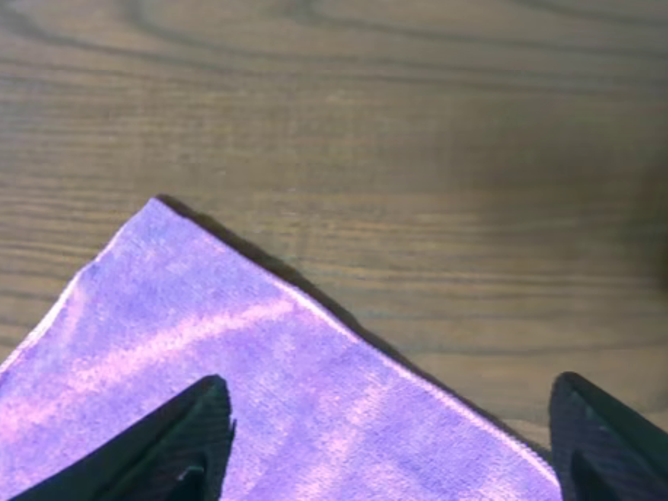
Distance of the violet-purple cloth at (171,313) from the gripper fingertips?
I'd put it at 7.3 in.

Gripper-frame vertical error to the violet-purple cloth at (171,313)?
You'd move 2.6 in down.

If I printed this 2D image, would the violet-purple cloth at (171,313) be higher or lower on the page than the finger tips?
In the 2D image, the violet-purple cloth at (171,313) appears higher than the finger tips.

